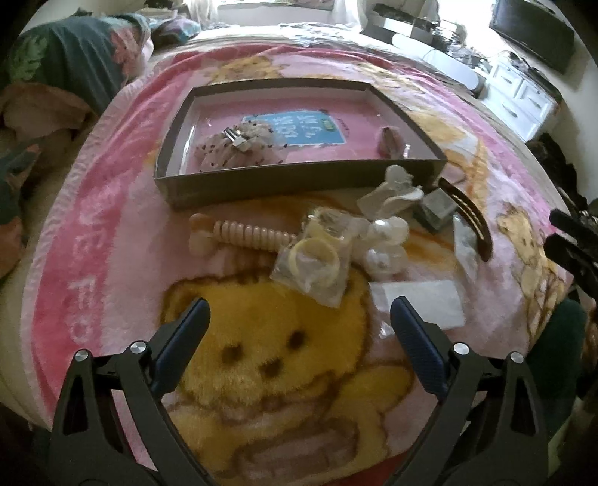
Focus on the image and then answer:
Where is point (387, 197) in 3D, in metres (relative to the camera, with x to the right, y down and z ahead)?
(0.075, -0.034, 0.184)

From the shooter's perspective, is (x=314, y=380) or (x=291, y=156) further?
(x=291, y=156)

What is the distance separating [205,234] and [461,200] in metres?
0.245

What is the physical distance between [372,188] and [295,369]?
0.591 ft

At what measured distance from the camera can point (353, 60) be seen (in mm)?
532

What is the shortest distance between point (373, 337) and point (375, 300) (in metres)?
0.028

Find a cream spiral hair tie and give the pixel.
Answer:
[242,234]

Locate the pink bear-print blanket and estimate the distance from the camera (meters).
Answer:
[112,209], 0.185 meters

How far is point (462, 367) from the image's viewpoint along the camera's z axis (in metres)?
0.053

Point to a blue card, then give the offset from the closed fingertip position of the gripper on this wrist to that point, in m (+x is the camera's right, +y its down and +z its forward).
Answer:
(299, 128), offset (0.001, -0.172, 0.136)

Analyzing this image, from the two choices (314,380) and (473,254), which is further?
(473,254)

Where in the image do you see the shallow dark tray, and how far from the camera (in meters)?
[299, 179], 0.192 meters

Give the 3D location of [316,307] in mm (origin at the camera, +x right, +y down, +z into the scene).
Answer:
(12, 46, 149)

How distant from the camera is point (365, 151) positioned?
0.255 metres

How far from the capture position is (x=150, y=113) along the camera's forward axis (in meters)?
0.295

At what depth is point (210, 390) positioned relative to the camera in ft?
0.368

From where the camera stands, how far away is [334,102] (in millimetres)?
326

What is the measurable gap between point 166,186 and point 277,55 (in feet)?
1.870

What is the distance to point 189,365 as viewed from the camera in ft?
0.391

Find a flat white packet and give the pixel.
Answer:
(414, 302)

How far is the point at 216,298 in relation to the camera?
147 mm

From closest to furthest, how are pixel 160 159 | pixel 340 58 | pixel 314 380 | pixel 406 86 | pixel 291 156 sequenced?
pixel 314 380
pixel 160 159
pixel 291 156
pixel 406 86
pixel 340 58
